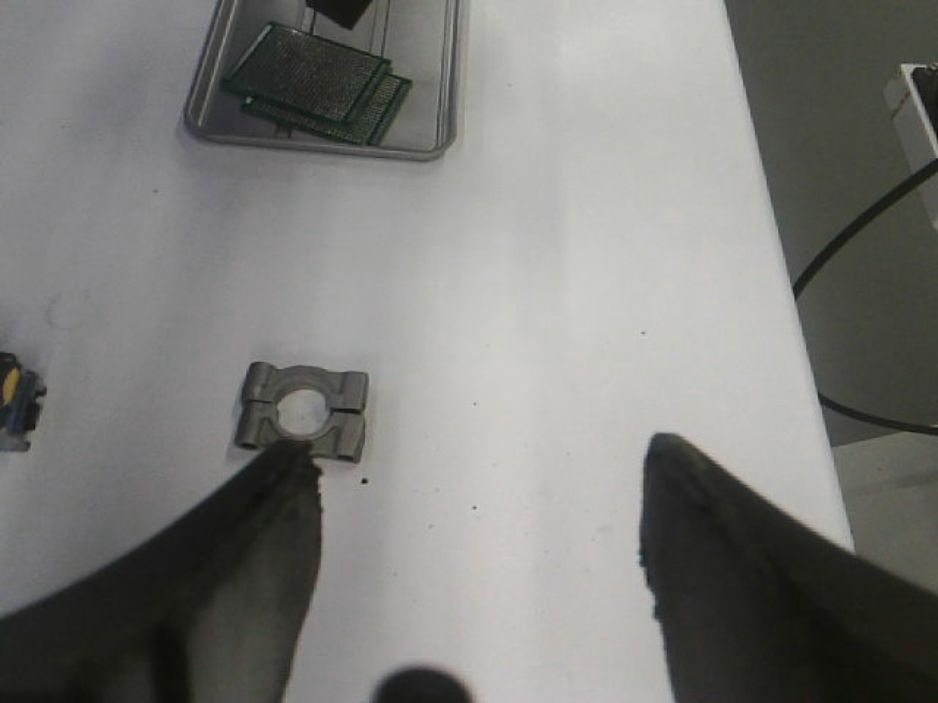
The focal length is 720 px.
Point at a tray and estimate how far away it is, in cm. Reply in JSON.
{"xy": [415, 32], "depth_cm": 45.2}
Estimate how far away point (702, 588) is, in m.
0.10
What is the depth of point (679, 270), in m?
0.38
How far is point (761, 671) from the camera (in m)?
0.08
